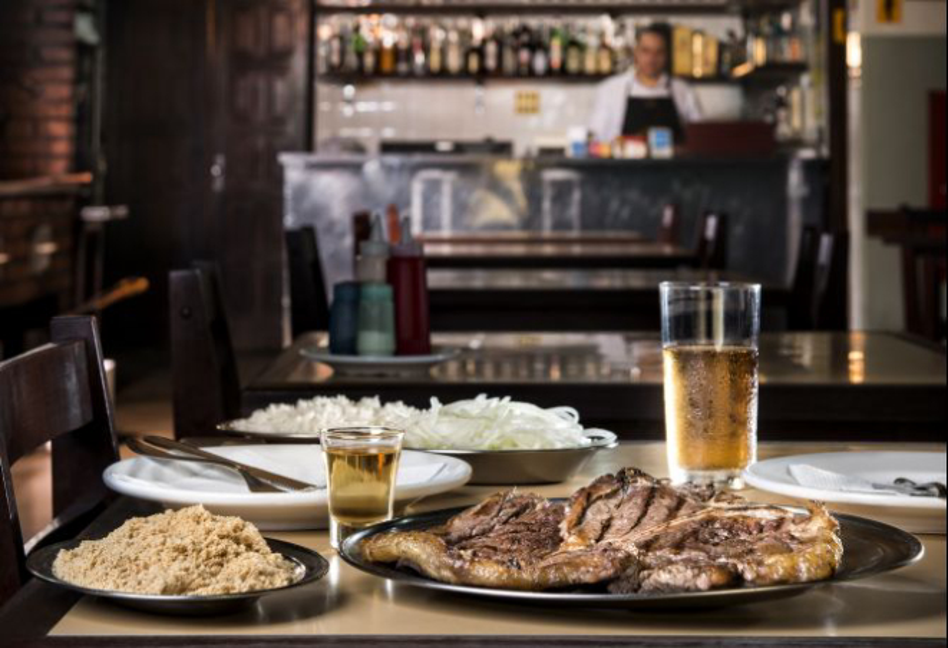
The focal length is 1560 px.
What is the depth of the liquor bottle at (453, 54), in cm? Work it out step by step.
Opposite edges: (454, 29), (454, 74)
True size: about 30.5 cm
Size in pixels = 74 - 29 = 45 px
Depth = focal length * true size / size in pixels = 1560 * 30.5 / 45 = 1057.3 cm
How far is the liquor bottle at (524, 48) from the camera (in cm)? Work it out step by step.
Opposite edges: (523, 25), (526, 76)
True size: about 34.1 cm
Size in pixels = sqrt((526 - 523)^2 + (76 - 25)^2) = 51 px
Depth = focal length * true size / size in pixels = 1560 * 34.1 / 51 = 1043.1 cm
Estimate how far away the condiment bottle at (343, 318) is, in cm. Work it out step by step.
Opposite edges: (345, 280), (342, 354)
True size: about 11.2 cm
Size in pixels = sqrt((345 - 342)^2 + (354 - 280)^2) = 74 px
Depth = focal length * true size / size in pixels = 1560 * 11.2 / 74 = 236.1 cm
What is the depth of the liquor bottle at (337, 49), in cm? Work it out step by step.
Opposite edges: (338, 31), (335, 72)
True size: about 27.1 cm
Size in pixels = sqrt((338 - 335)^2 + (72 - 31)^2) = 41 px
Depth = focal length * true size / size in pixels = 1560 * 27.1 / 41 = 1031.1 cm
